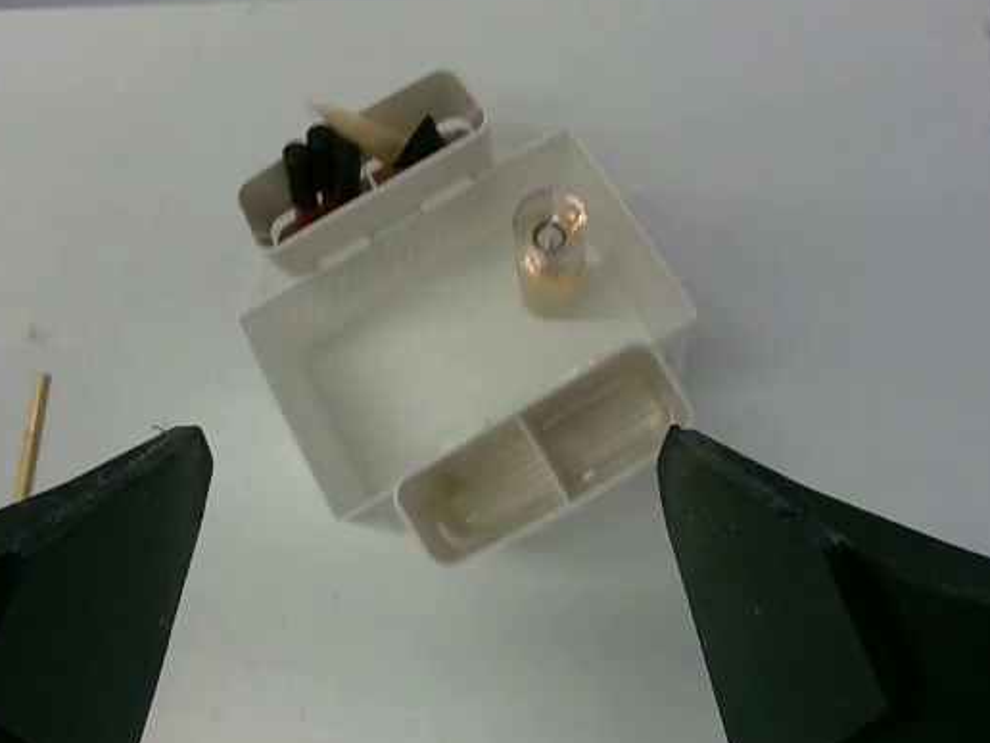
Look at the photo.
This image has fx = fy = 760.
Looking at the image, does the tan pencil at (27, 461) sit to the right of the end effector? Nope
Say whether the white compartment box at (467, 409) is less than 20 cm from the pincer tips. Nope
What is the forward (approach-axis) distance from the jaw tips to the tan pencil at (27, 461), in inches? 6.9
